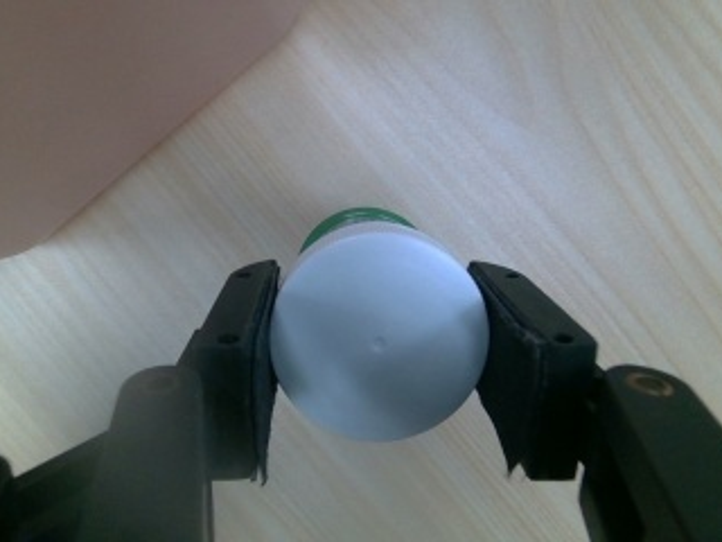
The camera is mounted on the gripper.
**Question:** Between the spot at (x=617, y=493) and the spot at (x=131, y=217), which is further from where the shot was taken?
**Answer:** the spot at (x=131, y=217)

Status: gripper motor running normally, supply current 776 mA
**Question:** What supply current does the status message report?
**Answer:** 776 mA

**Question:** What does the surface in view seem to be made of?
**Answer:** Light wood, or something wood-patterned

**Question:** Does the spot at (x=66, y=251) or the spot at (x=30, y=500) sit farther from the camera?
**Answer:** the spot at (x=66, y=251)

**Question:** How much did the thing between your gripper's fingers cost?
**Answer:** I can't tell its price from the photo.

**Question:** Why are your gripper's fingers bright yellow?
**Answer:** They aren't yellow; they're black.

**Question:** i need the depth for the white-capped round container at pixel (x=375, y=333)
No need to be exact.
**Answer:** 3 in

